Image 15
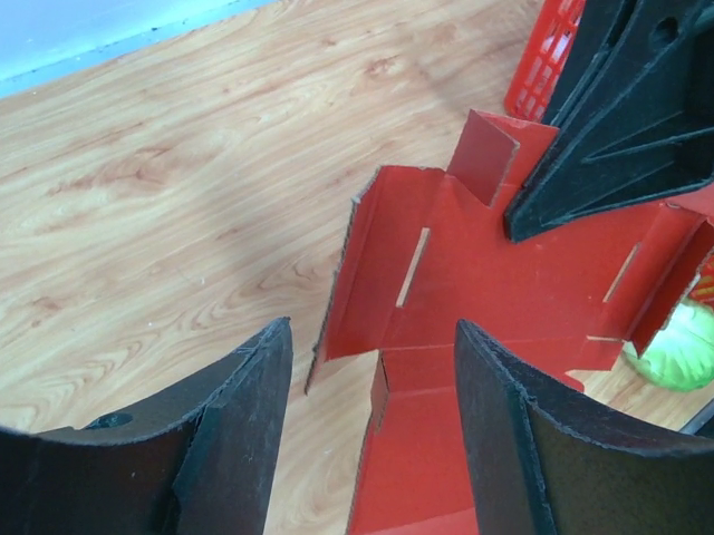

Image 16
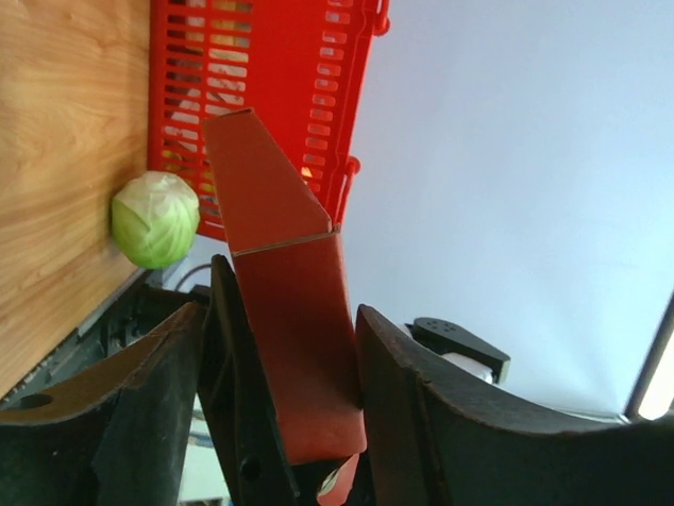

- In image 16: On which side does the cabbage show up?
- left
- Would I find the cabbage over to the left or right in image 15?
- right
